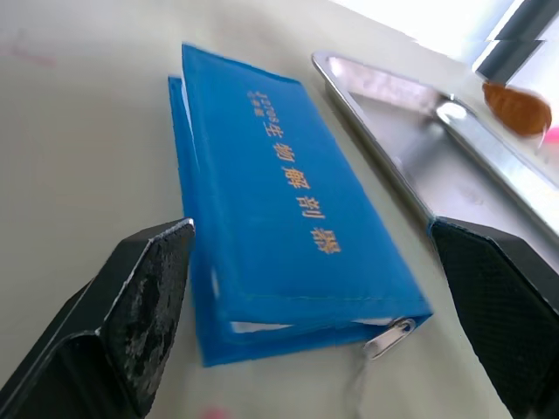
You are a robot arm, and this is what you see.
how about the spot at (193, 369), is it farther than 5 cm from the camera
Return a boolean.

true

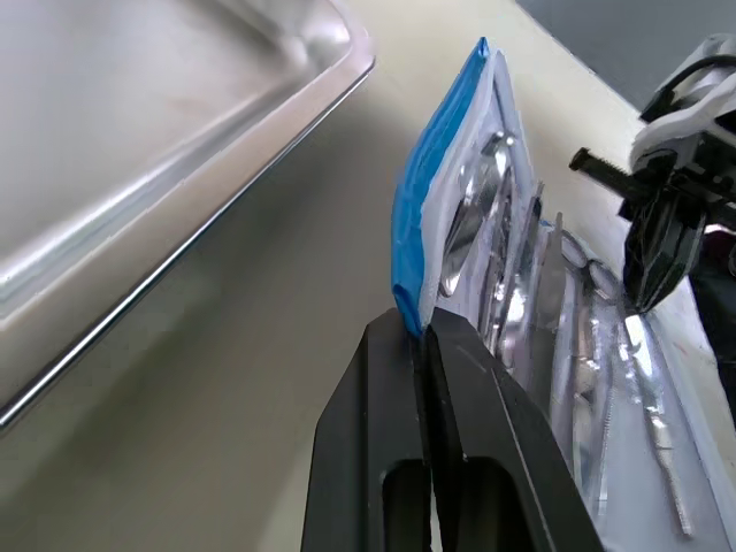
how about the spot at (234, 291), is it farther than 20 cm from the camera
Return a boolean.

false

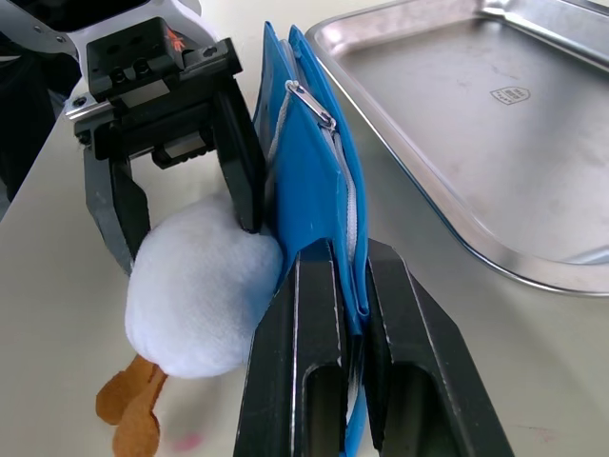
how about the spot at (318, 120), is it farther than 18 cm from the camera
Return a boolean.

false

